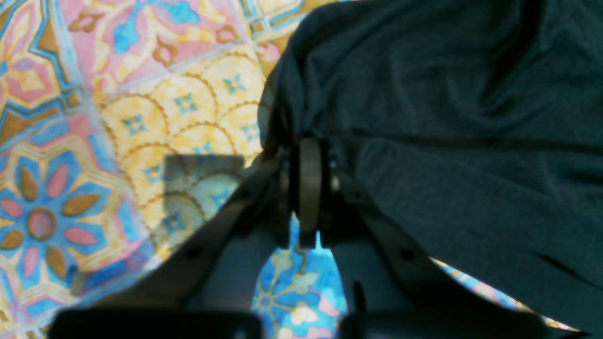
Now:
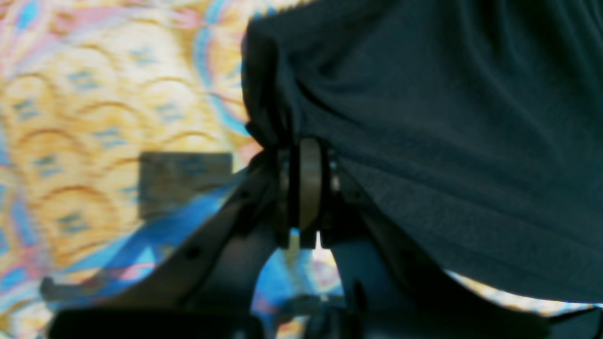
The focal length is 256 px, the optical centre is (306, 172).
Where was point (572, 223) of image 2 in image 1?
out of view
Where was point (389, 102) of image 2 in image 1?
[442, 127]
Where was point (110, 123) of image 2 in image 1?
[205, 139]
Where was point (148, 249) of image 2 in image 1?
hidden
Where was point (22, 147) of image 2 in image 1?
[135, 157]
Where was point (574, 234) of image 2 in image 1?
out of view
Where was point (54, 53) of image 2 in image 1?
[164, 80]
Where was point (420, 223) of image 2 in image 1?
[467, 238]
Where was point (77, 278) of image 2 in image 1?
hidden
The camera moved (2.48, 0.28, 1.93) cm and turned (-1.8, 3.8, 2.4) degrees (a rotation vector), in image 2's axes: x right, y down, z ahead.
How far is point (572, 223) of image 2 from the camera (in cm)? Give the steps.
Match in image 1: out of view, so can't triangulate
Estimated depth ≈ 15.2 cm
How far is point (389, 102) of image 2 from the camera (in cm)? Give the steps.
Match in image 1: (442, 127)
Lens distortion: small
Corrected for the turn = (442, 127) rotated by (1.8, -3.8, -2.4) degrees = (420, 115)
Parallax in x = 420 − 389 = 31 px
Pixels from centre = 420 − 306 = 114 px
Depth = (focal length × move right − pixels from centre × move ahead) ÷ parallax = (256 × 2.48 − 114 × 1.93) ÷ 31 = (634.88 − 220.02) ÷ 31 = 414.86 ÷ 31 = 13.4 cm
